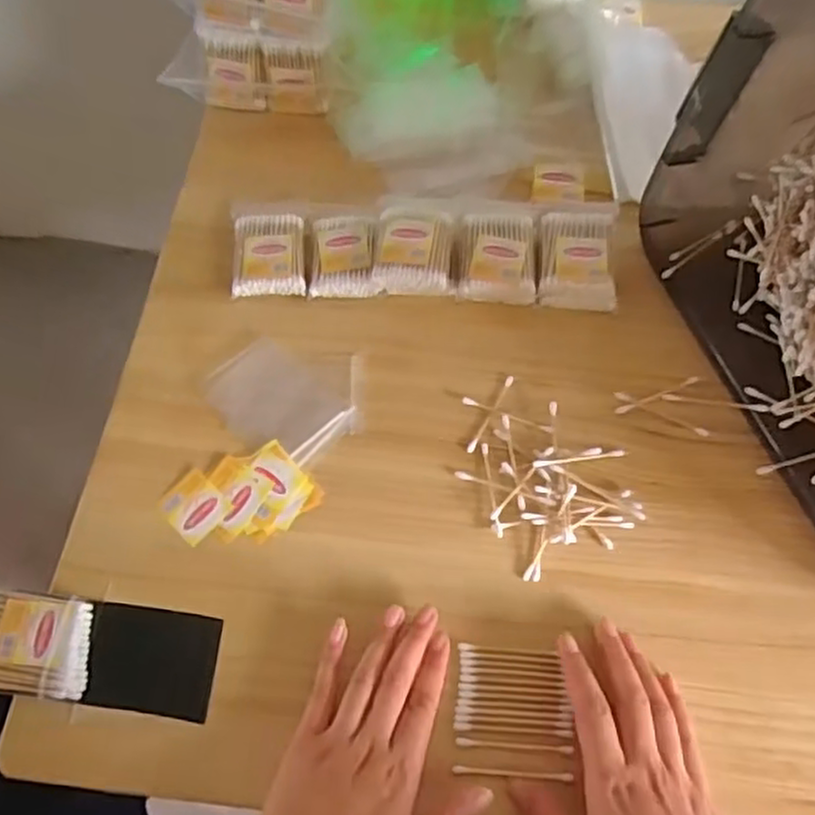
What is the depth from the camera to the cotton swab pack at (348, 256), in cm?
59.0
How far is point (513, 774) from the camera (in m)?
0.421
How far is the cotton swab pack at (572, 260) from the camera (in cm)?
57.7
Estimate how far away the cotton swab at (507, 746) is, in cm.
43.2
